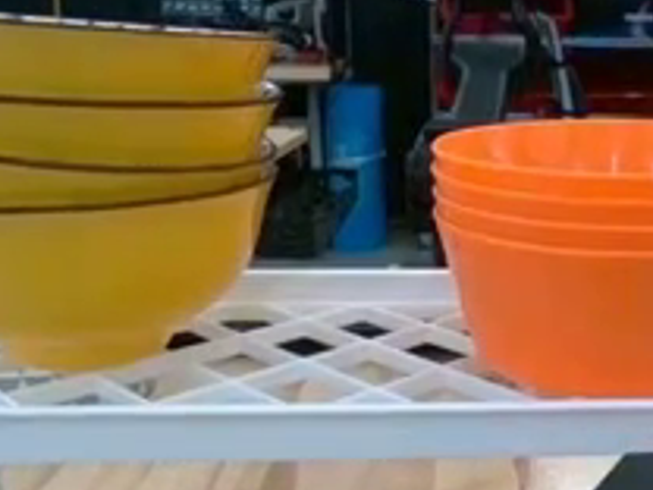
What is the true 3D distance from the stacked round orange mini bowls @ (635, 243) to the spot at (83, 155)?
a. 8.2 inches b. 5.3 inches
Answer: b
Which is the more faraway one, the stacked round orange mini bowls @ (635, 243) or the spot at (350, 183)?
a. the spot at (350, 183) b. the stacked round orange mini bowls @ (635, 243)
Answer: a
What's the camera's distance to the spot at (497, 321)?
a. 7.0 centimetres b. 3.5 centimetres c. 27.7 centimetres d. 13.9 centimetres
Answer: c
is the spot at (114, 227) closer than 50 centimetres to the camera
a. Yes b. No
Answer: a
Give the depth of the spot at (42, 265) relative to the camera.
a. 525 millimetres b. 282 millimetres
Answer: b
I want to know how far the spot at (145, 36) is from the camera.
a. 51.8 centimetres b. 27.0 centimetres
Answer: b
